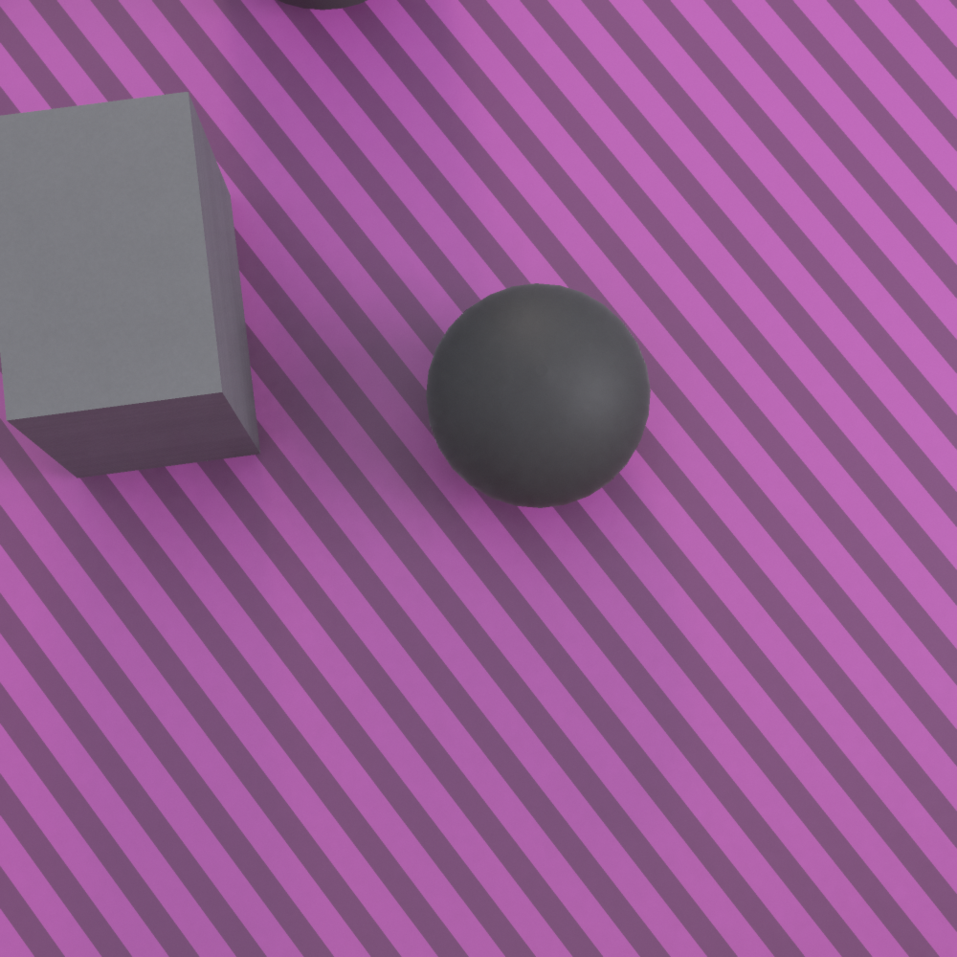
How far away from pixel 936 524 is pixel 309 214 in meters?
0.143

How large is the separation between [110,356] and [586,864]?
134 mm

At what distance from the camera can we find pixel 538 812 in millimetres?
360

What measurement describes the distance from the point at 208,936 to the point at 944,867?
0.143 meters

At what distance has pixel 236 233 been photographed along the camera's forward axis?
380 millimetres

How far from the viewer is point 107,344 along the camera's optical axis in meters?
0.318

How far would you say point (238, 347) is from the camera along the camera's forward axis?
14.03 inches

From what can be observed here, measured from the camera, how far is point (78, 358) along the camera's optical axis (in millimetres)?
318

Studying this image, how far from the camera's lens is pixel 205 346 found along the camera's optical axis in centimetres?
31.8

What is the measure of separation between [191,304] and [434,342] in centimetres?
7.0

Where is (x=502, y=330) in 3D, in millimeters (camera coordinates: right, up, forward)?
(4, 27, 335)

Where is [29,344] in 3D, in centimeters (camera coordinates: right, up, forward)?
(-7.8, 2.3, 31.8)

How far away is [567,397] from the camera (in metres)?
0.331

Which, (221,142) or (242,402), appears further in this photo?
(221,142)

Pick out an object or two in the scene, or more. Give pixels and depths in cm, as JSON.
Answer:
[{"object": "block", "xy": [122, 289], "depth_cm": 32.0}]

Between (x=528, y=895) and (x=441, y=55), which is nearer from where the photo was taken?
(x=528, y=895)

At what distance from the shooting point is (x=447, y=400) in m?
0.340

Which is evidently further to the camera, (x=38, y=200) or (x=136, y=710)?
(x=136, y=710)
